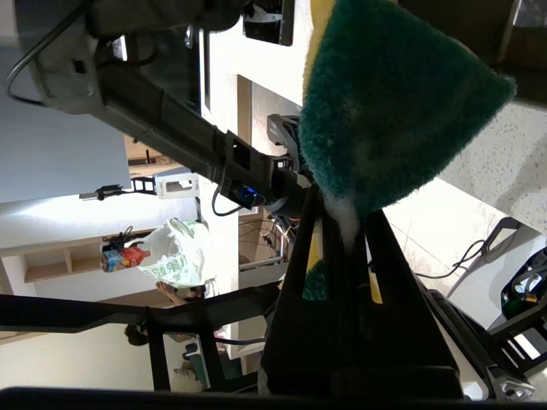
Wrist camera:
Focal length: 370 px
The photo places the spot at (538, 342) at a depth of eight hundred thirty millimetres.
The spot at (186, 149) sits four hundred eighty-eight millimetres from the camera.
The z-distance from the camera to the spot at (497, 280) is one thousand twenty-six millimetres.
The z-distance from the camera to the spot at (335, 260) is ninety-seven millimetres.
The spot at (187, 315) sits three hundred twenty-six millimetres from the camera.
The distance between the camera and the spot at (501, 284) comes out to one thousand fifteen millimetres.
The distance of the spot at (186, 149) from the spot at (538, 342) is about nine hundred twenty-three millimetres.
